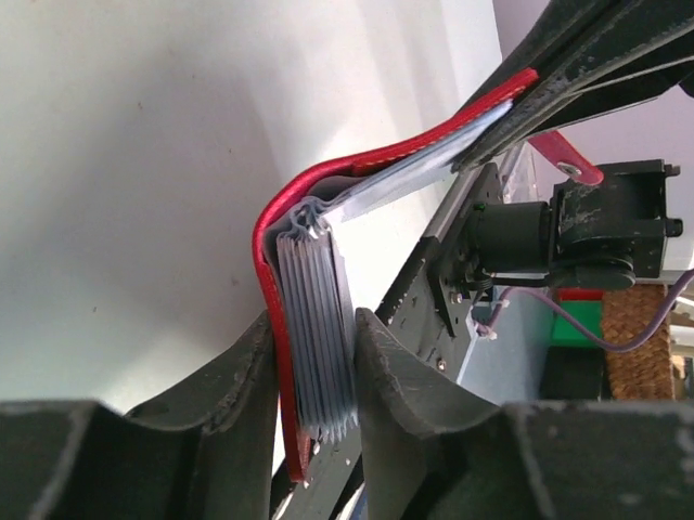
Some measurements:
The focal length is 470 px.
Say whether the surface at (239, 159) is located less than 46cm from the camera that shot this. (yes/no)
yes
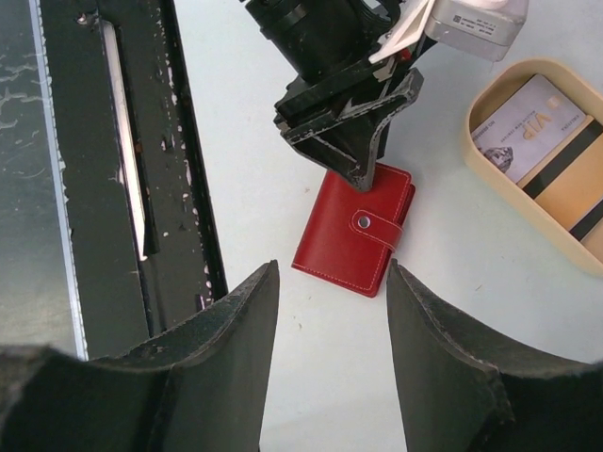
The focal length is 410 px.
Say whether the surface at (513, 292) is located less than 70cm from the camera that shot this. (yes/no)
yes
